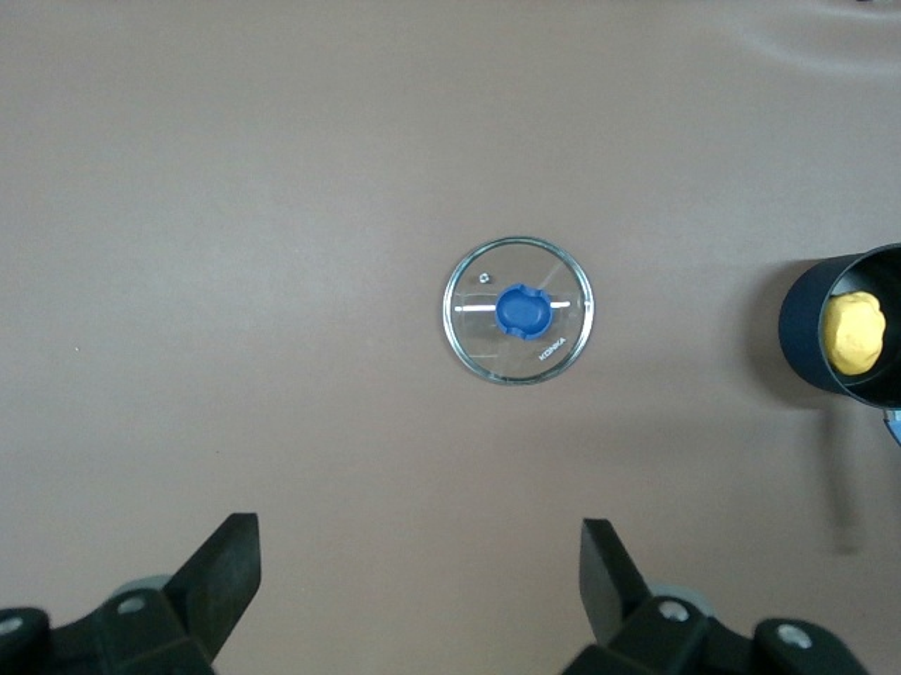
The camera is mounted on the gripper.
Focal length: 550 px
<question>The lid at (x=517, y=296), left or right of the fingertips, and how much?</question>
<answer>Right 7.5 cm.</answer>
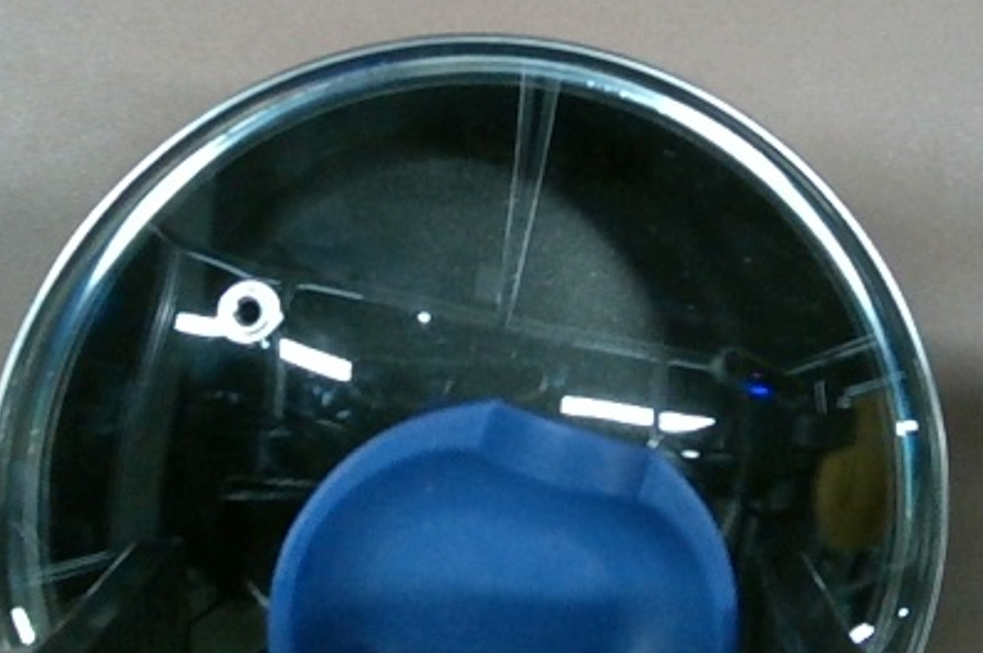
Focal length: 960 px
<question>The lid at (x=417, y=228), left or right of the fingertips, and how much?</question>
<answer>Left 1.3 cm.</answer>
